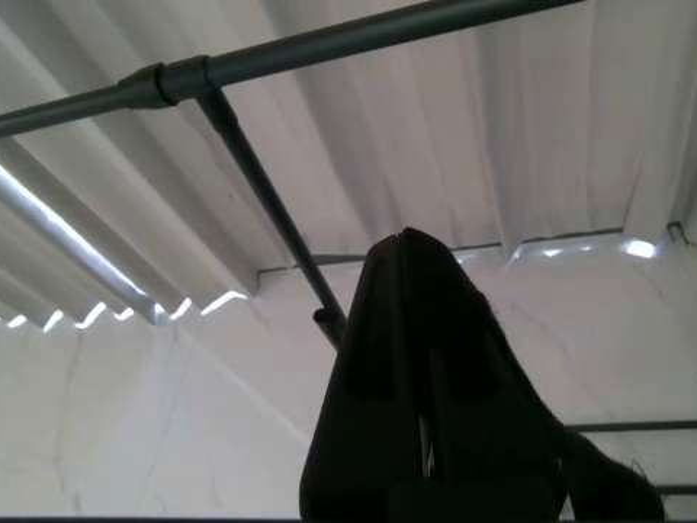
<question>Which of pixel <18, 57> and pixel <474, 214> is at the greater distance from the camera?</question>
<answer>pixel <474, 214></answer>
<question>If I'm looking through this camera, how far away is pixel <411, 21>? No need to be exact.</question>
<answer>0.3 m</answer>
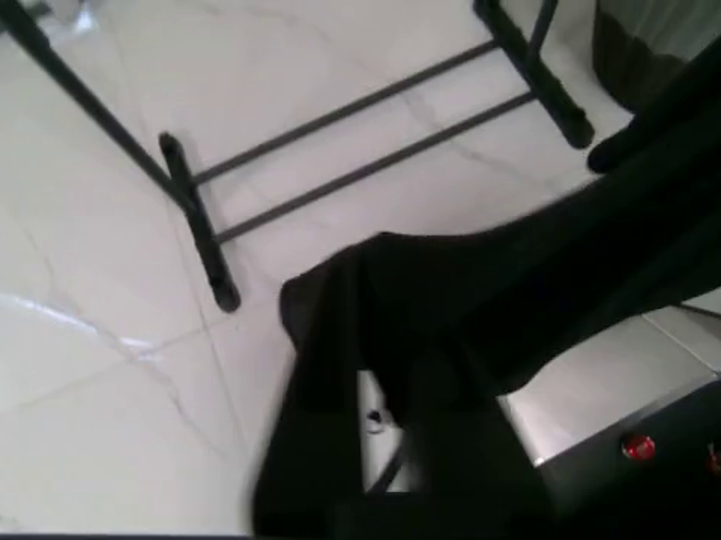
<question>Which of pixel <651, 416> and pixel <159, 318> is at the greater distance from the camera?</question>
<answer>pixel <159, 318></answer>
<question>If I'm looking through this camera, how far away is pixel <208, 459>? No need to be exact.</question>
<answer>0.8 m</answer>
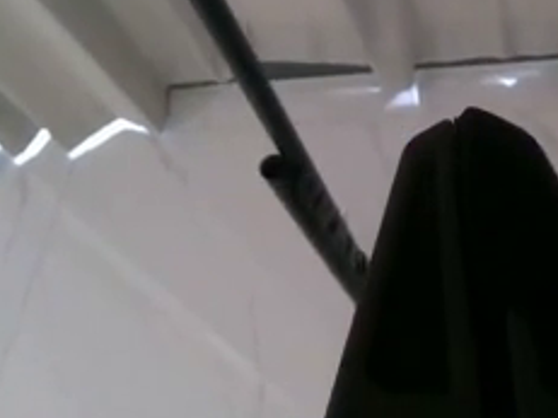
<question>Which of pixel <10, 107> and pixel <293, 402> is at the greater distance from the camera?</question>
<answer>pixel <10, 107></answer>
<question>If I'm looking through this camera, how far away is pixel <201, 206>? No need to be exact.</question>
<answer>1.6 m</answer>
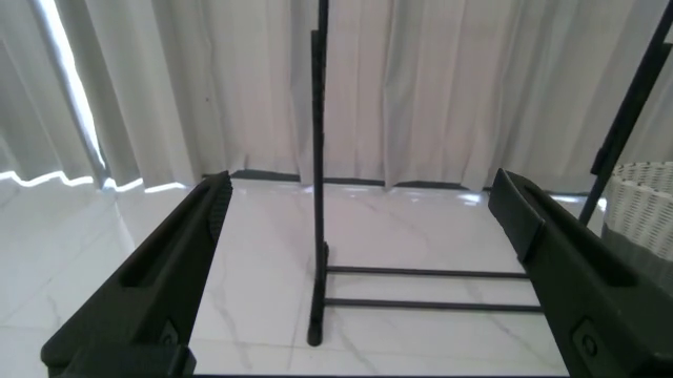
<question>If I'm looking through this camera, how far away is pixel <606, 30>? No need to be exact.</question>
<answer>1.3 m</answer>
